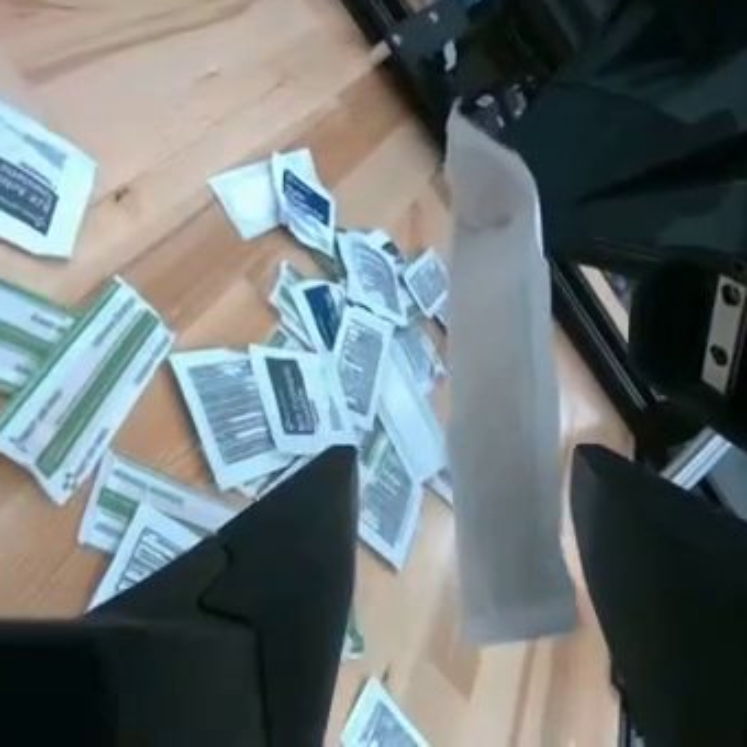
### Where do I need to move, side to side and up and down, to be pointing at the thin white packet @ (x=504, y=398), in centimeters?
right by 0.5, up by 1.2

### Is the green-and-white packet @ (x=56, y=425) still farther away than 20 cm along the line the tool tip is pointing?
No.

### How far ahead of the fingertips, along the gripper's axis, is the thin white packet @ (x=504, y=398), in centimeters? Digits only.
0.5

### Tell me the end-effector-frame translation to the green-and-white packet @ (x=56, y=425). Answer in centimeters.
left by 12.5, down by 4.5, forward by 11.4

